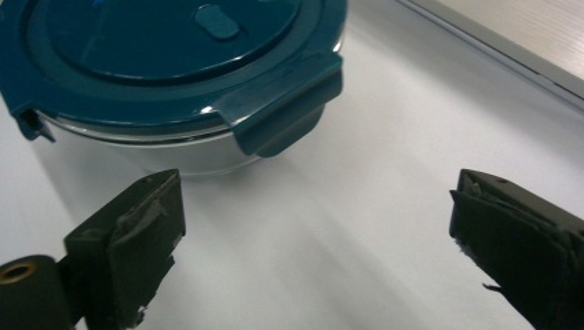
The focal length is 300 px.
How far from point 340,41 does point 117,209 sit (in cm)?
9.8

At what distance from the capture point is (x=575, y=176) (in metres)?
0.165

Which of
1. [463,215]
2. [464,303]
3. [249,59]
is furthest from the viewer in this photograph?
[464,303]

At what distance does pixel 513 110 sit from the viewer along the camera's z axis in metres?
0.187

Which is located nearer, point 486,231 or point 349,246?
point 486,231

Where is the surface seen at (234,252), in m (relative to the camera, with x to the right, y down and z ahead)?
(-0.027, 0.042, 0.143)

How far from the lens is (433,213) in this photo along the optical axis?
154 millimetres

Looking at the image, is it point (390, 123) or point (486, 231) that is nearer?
point (486, 231)

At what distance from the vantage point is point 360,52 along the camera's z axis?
0.213 metres

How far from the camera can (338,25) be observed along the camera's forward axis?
11.8 centimetres

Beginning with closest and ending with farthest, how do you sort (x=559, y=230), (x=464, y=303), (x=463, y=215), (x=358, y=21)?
(x=559, y=230)
(x=463, y=215)
(x=464, y=303)
(x=358, y=21)

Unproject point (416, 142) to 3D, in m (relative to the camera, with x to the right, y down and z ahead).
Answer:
(0.074, -0.013, 0.176)

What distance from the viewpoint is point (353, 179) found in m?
0.163

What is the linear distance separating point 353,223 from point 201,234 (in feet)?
0.248

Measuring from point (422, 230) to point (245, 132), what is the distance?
10.5cm

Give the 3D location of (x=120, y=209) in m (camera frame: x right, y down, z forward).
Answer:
(-0.038, 0.010, 0.066)

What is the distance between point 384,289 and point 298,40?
4.49 inches

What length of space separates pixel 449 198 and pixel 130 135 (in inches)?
5.99

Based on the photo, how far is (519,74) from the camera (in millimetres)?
201

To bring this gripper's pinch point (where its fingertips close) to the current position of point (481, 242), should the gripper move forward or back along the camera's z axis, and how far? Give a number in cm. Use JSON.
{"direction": "back", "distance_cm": 3.3}

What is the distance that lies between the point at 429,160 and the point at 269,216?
0.096 m

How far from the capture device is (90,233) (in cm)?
5.8

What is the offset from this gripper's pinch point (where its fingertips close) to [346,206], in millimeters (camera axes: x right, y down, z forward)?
(20, 15, 43)

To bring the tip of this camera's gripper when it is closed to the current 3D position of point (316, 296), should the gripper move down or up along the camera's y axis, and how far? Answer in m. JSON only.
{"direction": "down", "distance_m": 0.053}

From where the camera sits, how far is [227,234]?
0.484 feet

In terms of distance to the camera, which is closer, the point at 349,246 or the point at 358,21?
the point at 349,246

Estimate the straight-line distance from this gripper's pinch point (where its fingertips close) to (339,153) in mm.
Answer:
63
